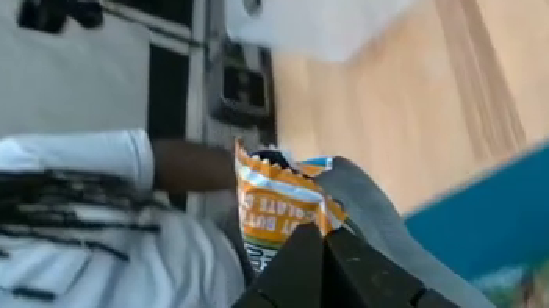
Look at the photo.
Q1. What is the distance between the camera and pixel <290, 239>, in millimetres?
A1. 95 millimetres

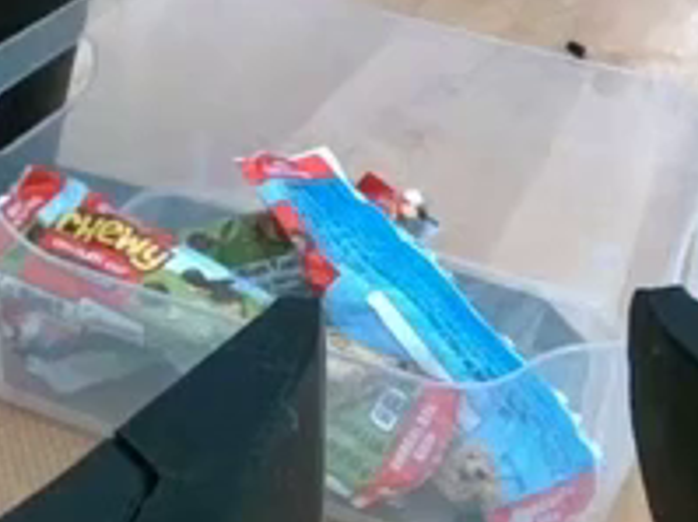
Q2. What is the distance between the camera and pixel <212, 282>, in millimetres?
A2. 303 millimetres

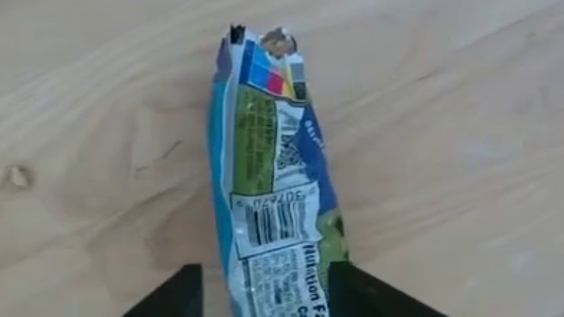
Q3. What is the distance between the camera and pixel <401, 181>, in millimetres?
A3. 153 millimetres

